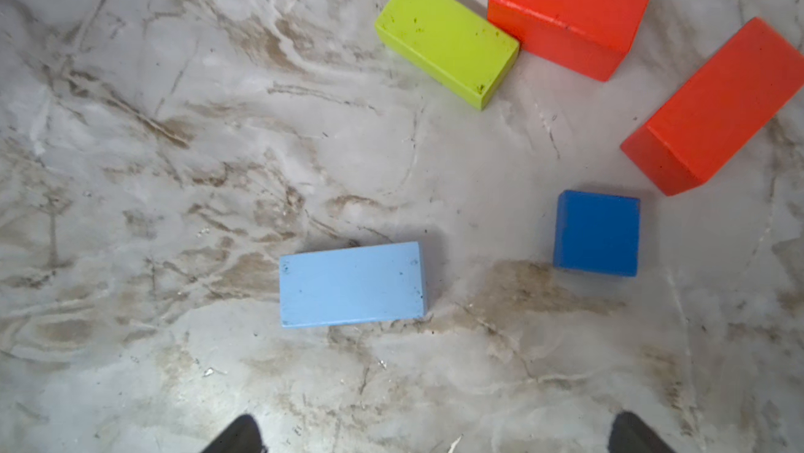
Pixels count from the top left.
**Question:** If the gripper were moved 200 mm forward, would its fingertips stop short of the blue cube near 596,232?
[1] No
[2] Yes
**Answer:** [1] No

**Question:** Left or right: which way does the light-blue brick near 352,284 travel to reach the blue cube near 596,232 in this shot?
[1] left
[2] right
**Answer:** [2] right

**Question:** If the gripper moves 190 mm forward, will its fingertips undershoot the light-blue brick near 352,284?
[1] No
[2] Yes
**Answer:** [1] No

